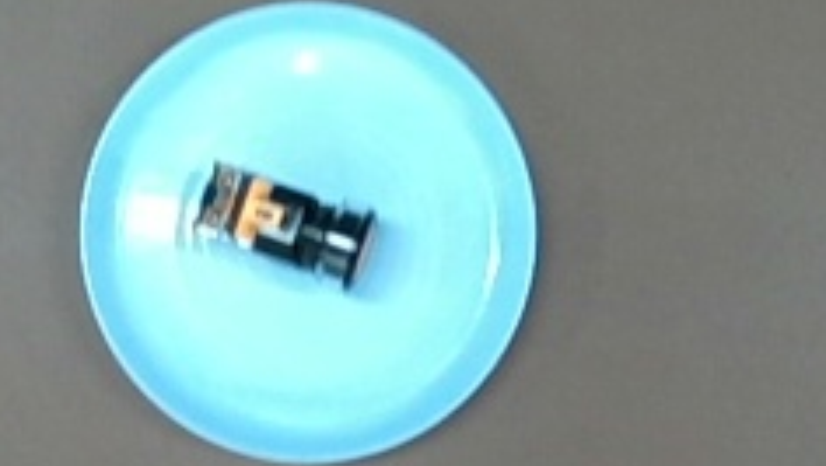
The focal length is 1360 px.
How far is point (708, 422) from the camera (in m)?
0.581
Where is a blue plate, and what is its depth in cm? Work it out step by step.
Pixel: (323, 96)
Edge pixels: (308, 5), (308, 460)
Size in pixels = 460 − 5 = 455 px
Actual size ≈ 18.6 cm
Distance from the camera = focal length × actual size ÷ size in pixels = 1360 × 18.6 ÷ 455 = 55.6 cm
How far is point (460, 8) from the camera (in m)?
0.568
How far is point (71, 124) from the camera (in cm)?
56.6
